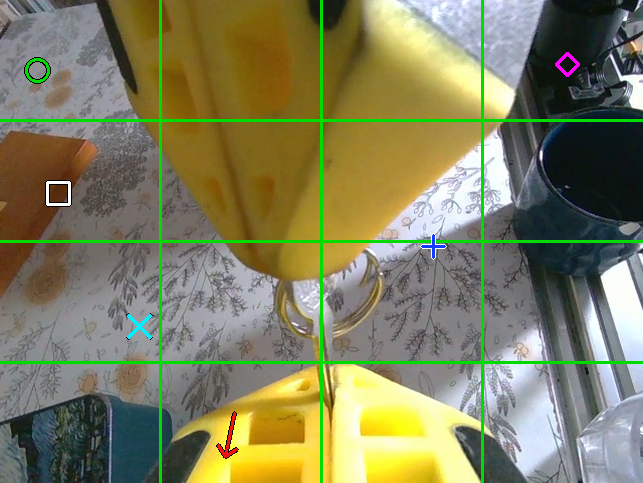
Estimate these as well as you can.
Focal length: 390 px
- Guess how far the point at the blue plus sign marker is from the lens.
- The depth is 31.9 cm.
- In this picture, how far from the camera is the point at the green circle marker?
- 55.2 cm from the camera.
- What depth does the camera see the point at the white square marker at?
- The depth is 41.5 cm.
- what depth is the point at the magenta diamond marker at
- 34.7 cm, roughly.
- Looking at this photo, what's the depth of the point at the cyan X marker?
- Depth: 33.4 cm.
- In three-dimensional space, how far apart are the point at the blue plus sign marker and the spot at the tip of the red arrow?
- They're about 28.2 cm apart.
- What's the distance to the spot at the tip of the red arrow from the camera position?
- I'd estimate 5.8 cm.
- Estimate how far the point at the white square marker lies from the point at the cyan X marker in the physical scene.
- About 19.4 cm, straight-line.
